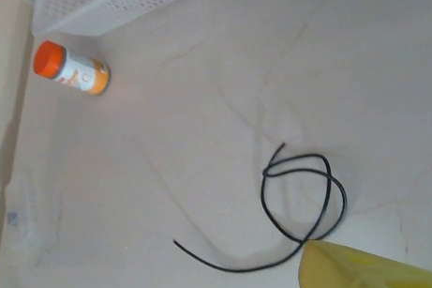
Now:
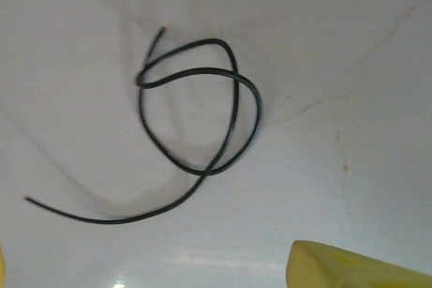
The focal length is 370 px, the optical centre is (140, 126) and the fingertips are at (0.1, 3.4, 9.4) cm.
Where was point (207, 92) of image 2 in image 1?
[309, 186]
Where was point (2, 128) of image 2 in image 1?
[159, 194]
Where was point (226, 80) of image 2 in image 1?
[322, 179]
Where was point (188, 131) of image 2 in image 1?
[294, 211]
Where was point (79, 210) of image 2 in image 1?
[207, 258]
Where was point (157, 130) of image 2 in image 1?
[272, 208]
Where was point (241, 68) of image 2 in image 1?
[333, 173]
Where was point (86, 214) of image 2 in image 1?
[212, 262]
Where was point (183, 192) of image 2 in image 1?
[286, 254]
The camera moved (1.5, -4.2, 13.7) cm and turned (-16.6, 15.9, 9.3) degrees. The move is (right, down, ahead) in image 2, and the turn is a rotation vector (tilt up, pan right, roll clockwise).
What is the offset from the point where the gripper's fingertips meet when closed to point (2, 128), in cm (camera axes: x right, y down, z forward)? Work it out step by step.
Match in image 1: (159, 194)
Lens distortion: small
Corrected for the turn = (159, 194) rotated by (16.6, -15.9, -9.3) degrees = (57, 91)
Disparity in x = 57 - 2 = 55 px
Pixels from centre = 57 - 140 = -83 px
Depth = (focal length * move right - pixels from centre * move ahead) / disparity = (370 * 1.5 - (-83) * 13.7) / 55 = (555 - (-1137.1)) / 55 = 1692.1 / 55 = 30.8 cm
Right of the camera = (x - centre x) * depth / focal length = (2 - 140) * 30.8 / 370 = -11.5 cm
Down from the camera = (y - centre y) * depth / focal length = (128 - 126) * 30.8 / 370 = 0.2 cm
Offset = (right, down, depth) - fingertips = (-11.5, 0.2, 30.8) - (0.1, 3.4, 9.4) = (-11.6, -3.2, 21.4) cm
Between the fingers? no
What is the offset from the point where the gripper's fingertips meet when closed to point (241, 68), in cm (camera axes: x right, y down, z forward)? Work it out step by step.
Match in image 1: (333, 173)
Lens distortion: small, but the parallax is too slight for a reliable depth
Depth by eye ≈ 20.2 cm
Right of the camera = (x - centre x) * depth / focal length = (241 - 140) * 20.2 / 370 = 5.5 cm
Down from the camera = (y - centre y) * depth / focal length = (68 - 126) * 20.2 / 370 = -3.2 cm
Offset = (right, down, depth) - fingertips = (5.5, -3.2, 20.2) - (0.1, 3.4, 9.4) = (5.4, -6.6, 10.8) cm
Between the fingers? no
